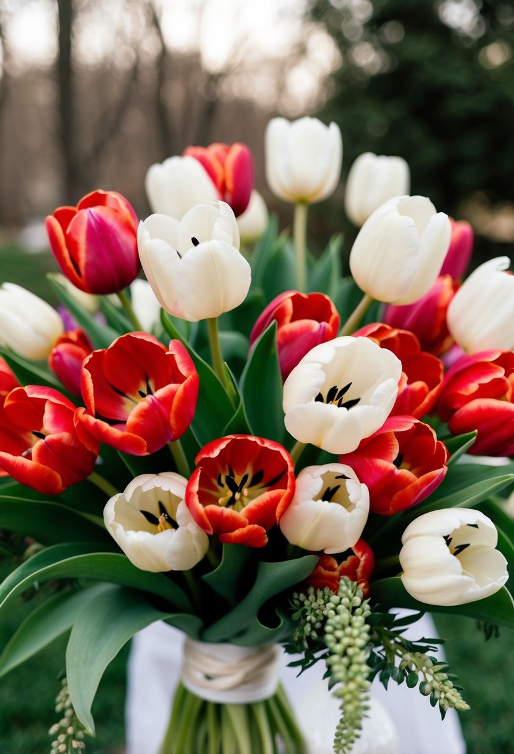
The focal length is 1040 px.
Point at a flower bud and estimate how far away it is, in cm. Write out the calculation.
Location: (400, 250)
Opposite edges: (372, 297), (429, 201)
Apparent size = √((429 - 372)² + (297 - 201)²) = 112 px
Real size ≈ 6.3 cm
Depth = focal length · real size / apparent size = 1040 · 6.3 / 112 = 58.5 cm
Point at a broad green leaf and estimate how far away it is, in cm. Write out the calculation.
Location: (102, 642)
Opposite edges: (75, 713), (129, 589)
Apparent size = √((129 - 75)² + (713 - 589)²) = 135 px
Real size ≈ 7.5 cm
Depth = focal length · real size / apparent size = 1040 · 7.5 / 135 = 57.8 cm
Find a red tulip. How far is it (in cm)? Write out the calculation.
Location: (139, 393)
Opposite edges: (90, 432), (187, 352)
Apparent size = √((187 - 90)² + (432 - 352)²) = 126 px
Real size ≈ 6.6 cm
Depth = focal length · real size / apparent size = 1040 · 6.6 / 126 = 54.5 cm
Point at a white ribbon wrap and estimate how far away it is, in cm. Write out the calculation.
Location: (230, 672)
Opposite edges: (182, 667), (277, 676)
Apparent size = √((277 - 182)² + (676 - 667)²) = 95 px
Real size ≈ 6.1 cm
Depth = focal length · real size / apparent size = 1040 · 6.1 / 95 = 66.8 cm
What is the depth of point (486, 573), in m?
0.555
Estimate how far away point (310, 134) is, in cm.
72.5
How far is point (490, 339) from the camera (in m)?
0.609
